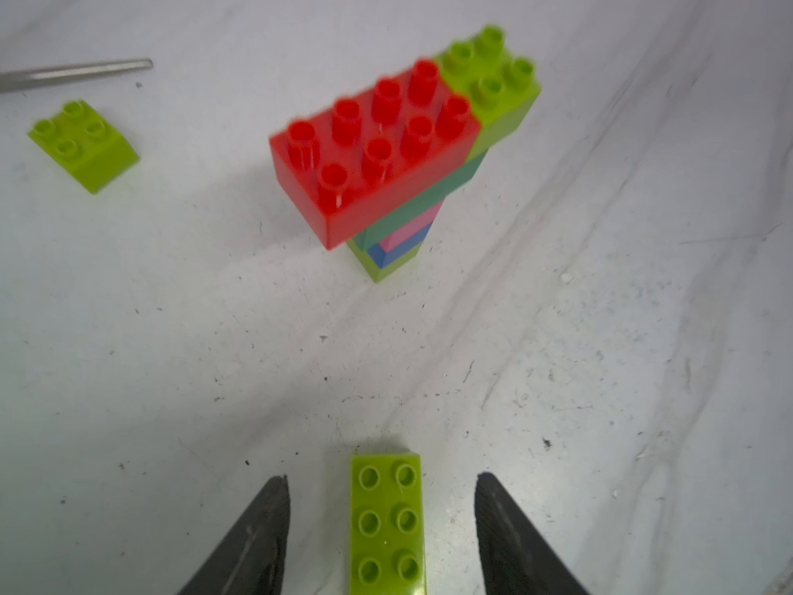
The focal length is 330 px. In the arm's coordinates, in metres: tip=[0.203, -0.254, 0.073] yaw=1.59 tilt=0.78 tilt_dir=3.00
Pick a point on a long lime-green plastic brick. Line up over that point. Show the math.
Long lime-green plastic brick: at (482, 71)
Spot straight below the gripper: (359, 465)
Gap right in the image ~ 0.029 m
Gap up in the image ~ 0.114 m
Image right, in the arm's axes = (cos(yaw), sin(yaw)) = (cos(1.59), sin(1.59)) = (-0.019, 1.000)
Image up, in the arm's axes = (-sin(yaw), cos(yaw)) = (-1.000, -0.019)
Move = gap right * image right + gap up * image up = 0.029 * (-0.019, 1.000) + 0.114 * (-1.000, -0.019) = (-0.115, 0.027) m
Goal = tip + move = (0.203, -0.254) + (-0.115, 0.027) = (0.088, -0.227) m
Distance to move = sqrt((-0.115)**2 + 0.027**2) = 0.118 m
Lined up before moving (within 0.02 m)? 0.118 >= 0.02, so no
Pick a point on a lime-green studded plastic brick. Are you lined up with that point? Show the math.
Lime-green studded plastic brick: at (76, 137)
Spot straight below the gripper: (359, 465)
Gap right in the image ~ -0.134 m
Gap up in the image ~ 0.135 m
Image right, in the arm's axes = (cos(yaw), sin(yaw)) = (cos(1.59), sin(1.59)) = (-0.019, 1.000)
Image up, in the arm's axes = (-sin(yaw), cos(yaw)) = (-1.000, -0.019)
Move = gap right * image right + gap up * image up = -0.134 * (-0.019, 1.000) + 0.135 * (-1.000, -0.019) = (-0.132, -0.137) m
Goal = tip + move = (0.203, -0.254) + (-0.132, -0.137) = (0.071, -0.391) m
Distance to move = sqrt((-0.132)**2 + (-0.137)**2) = 0.190 m
Lined up (within 0.02 m)? 0.190 >= 0.02, so no
